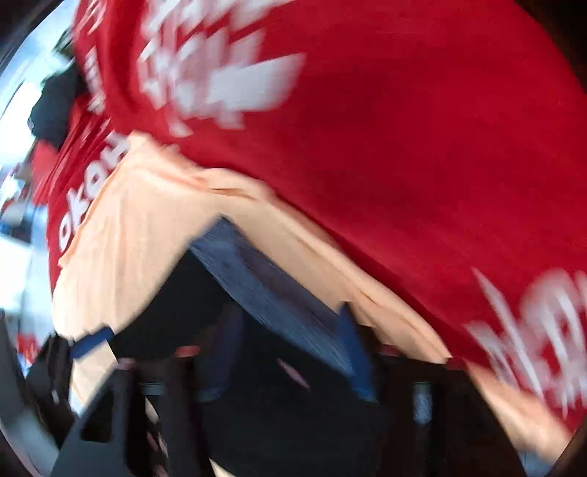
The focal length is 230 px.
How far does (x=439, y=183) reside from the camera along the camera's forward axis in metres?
0.087

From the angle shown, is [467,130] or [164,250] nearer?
[467,130]

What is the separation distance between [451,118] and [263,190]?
0.148m

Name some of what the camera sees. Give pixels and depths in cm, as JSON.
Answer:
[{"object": "grey waistband", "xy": [271, 290], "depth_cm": 16.4}]

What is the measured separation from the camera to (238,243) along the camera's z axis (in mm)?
179

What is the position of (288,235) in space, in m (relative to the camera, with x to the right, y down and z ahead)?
(-0.002, -0.009, 0.175)

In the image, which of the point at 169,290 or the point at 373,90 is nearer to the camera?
the point at 373,90

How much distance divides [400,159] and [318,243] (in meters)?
0.088

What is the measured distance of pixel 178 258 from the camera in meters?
0.188

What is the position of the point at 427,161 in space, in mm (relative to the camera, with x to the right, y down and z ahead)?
(62, -39, 84)

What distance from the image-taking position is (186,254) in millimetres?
187

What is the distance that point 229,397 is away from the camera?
141mm

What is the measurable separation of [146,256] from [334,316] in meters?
0.183

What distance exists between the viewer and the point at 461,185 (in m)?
0.078

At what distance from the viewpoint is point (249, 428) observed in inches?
5.07

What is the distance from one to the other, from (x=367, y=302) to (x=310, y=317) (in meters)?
0.042

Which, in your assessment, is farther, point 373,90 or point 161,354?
point 161,354

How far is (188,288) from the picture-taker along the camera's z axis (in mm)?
180
